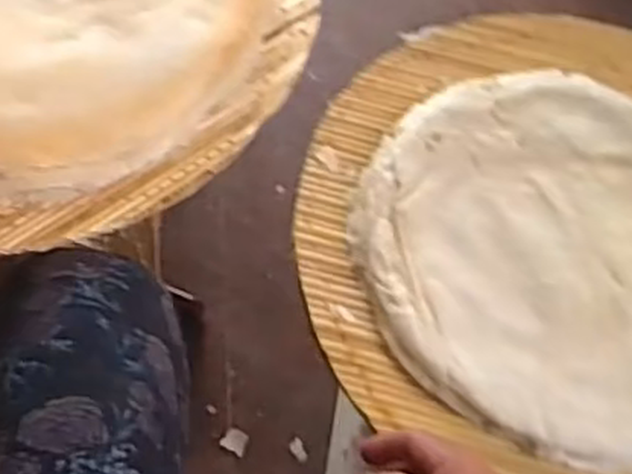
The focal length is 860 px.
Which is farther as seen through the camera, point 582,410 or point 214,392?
point 214,392

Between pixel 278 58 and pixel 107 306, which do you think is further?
pixel 278 58

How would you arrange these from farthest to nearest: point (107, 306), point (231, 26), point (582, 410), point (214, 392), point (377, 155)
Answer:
point (214, 392) > point (377, 155) > point (582, 410) > point (231, 26) > point (107, 306)

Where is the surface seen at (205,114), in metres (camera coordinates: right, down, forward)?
(-0.075, -0.083, 0.570)

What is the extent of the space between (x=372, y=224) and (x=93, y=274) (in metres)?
0.311

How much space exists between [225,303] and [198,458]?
18.9 cm

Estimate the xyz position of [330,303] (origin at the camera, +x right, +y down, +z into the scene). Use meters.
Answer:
(0.009, 0.055, 0.737)

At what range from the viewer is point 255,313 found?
105.1cm

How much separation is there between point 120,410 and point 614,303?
44.3cm

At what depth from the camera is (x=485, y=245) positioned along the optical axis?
0.757 meters

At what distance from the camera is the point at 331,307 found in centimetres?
73.5

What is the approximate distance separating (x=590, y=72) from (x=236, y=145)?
469 mm

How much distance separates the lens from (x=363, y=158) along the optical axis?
81.1 cm

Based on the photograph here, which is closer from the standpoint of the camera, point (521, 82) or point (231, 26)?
point (231, 26)

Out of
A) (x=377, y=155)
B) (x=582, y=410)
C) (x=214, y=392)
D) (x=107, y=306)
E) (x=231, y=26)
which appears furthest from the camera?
(x=214, y=392)

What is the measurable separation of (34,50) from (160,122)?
0.307 ft

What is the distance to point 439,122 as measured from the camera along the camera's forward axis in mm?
818

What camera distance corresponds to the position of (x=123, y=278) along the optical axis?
514mm

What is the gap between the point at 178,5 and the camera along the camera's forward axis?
0.571m

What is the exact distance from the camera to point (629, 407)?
713mm

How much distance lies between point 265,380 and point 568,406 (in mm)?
398

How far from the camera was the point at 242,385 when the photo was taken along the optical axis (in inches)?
39.66

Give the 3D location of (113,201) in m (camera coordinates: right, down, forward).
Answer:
(-0.130, -0.023, 0.535)
